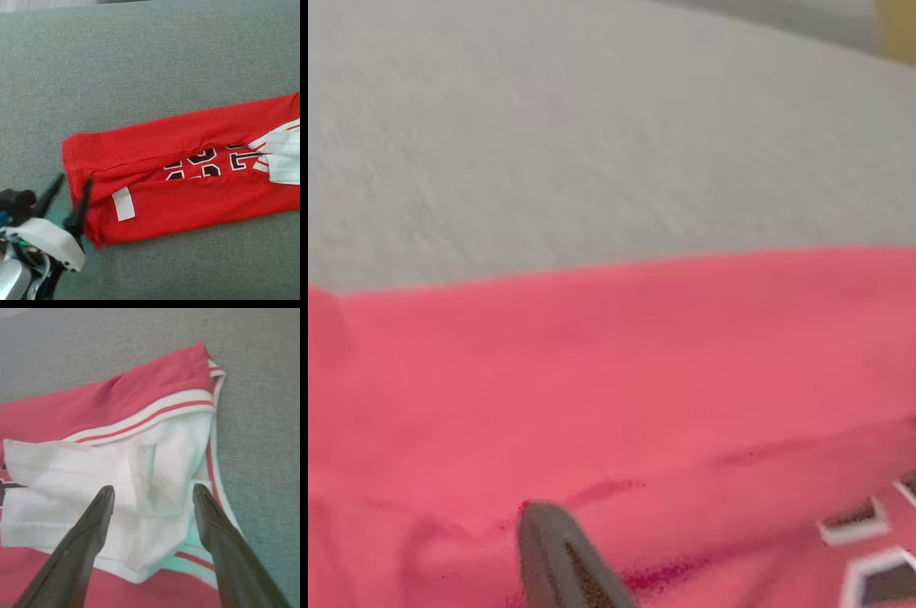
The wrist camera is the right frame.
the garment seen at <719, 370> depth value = 216 millimeters
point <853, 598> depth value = 196 millimeters
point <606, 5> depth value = 382 millimeters
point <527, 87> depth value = 289 millimeters
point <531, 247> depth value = 226 millimeters
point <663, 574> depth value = 171 millimeters
